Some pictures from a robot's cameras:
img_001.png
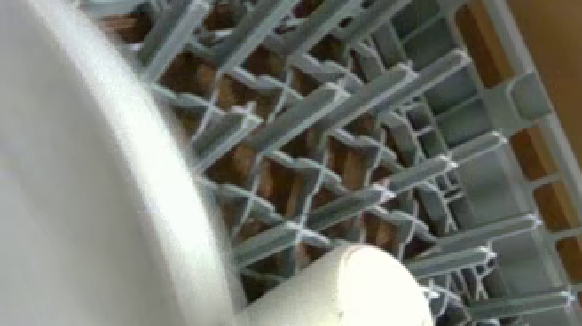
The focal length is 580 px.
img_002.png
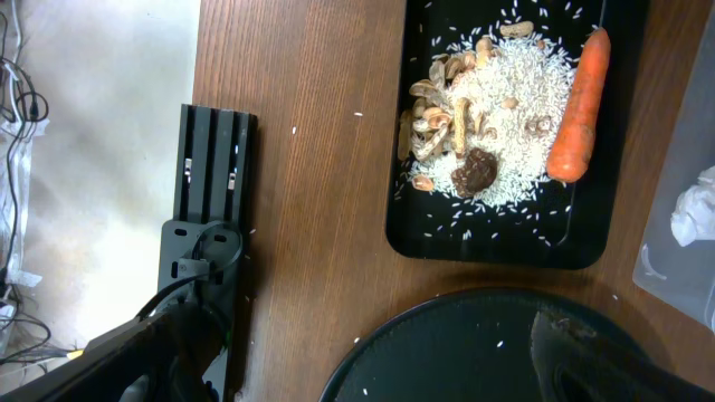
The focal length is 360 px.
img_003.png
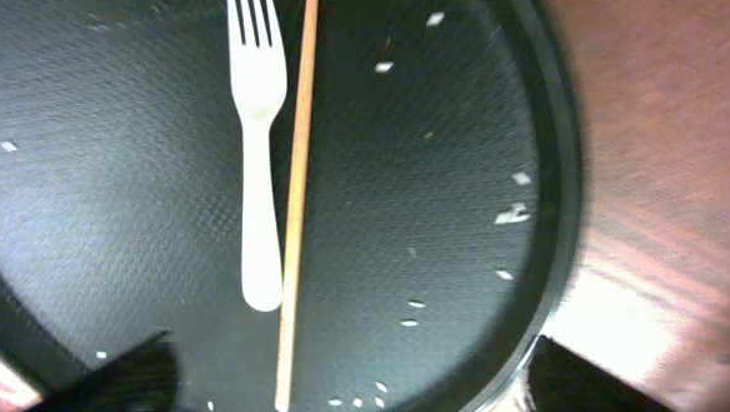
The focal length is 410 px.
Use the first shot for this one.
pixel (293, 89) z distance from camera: 15 inches.
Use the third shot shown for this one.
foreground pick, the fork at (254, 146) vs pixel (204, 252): The fork at (254, 146).
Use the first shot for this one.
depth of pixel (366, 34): 16 inches.
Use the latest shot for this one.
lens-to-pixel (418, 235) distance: 8 inches.
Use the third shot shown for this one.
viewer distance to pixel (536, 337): 8 inches.
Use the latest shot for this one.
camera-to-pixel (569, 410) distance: 3 inches.
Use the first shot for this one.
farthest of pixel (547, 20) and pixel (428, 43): Pixel (547, 20).
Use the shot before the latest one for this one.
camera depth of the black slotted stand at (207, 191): 13 inches.
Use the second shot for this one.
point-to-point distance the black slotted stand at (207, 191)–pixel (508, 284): 12 inches.
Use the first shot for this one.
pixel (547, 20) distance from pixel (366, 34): 8 inches.
